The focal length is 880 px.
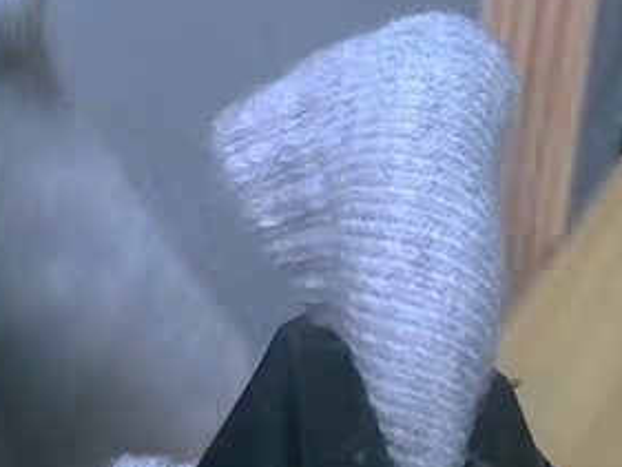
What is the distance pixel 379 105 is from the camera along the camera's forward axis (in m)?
0.08

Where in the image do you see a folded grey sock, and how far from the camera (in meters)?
(412,215), 0.076 meters

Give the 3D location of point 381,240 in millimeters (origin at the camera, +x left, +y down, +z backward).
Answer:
(-6, 1, -77)

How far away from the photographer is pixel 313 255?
0.08 m

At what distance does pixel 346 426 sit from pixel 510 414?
0.02 m

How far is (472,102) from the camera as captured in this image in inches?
3.26

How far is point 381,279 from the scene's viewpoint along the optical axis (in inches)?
2.97

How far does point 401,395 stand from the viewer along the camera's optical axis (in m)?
0.07

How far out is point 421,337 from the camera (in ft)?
0.24

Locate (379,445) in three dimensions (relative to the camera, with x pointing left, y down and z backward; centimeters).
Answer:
(-0.5, 1.6, -6.6)

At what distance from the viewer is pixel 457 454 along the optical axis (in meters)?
0.07

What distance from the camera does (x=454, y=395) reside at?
7.2cm
